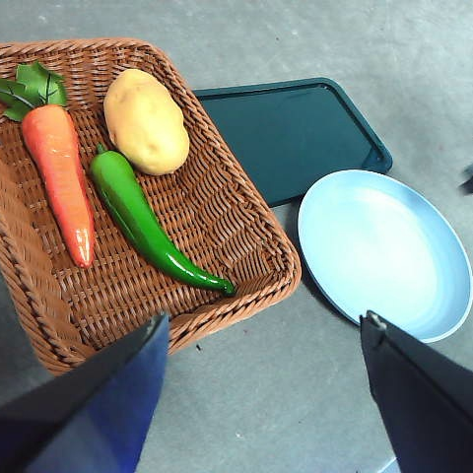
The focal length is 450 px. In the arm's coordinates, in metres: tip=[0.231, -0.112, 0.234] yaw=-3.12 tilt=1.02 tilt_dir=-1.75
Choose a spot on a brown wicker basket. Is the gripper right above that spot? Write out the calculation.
Brown wicker basket: pixel (268, 286)
Where the gripper would land: (166, 464)
Error right in the image ≈ 0.055 m
Error up in the image ≈ 0.116 m
Image right, in the arm's axes = (cos(yaw), sin(yaw)) = (cos(-3.12), sin(-3.12)) = (-1.000, -0.022)
Image up, in the arm's axes = (-sin(yaw), cos(yaw)) = (0.022, -1.000)
Move = error right * image right + error up * image up = 0.055 * (-1.000, -0.022) + 0.116 * (0.022, -1.000) = (-0.052, -0.117) m
Target = tip + move = (0.231, -0.112) + (-0.052, -0.117) = (0.179, -0.229) m
Length of the move = sqrt((-0.052)^2 + (-0.117)^2) = 0.128 m
Lined up (within 0.02 m)? 0.128 >= 0.02, so no
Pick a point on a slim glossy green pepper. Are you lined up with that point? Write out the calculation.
Slim glossy green pepper: pixel (150, 222)
Where the gripper would land: (166, 464)
Error right in the image ≈ -0.041 m
Error up in the image ≈ 0.162 m
Image right, in the arm's axes = (cos(yaw), sin(yaw)) = (cos(-3.12), sin(-3.12)) = (-1.000, -0.022)
Image up, in the arm's axes = (-sin(yaw), cos(yaw)) = (0.022, -1.000)
Move = error right * image right + error up * image up = -0.041 * (-1.000, -0.022) + 0.162 * (0.022, -1.000) = (0.045, -0.161) m
Target = tip + move = (0.231, -0.112) + (0.045, -0.161) = (0.276, -0.273) m
Length of the move = sqrt(0.045^2 + (-0.161)^2) = 0.167 m
Lined up (within 0.02 m)? 0.167 >= 0.02, so no
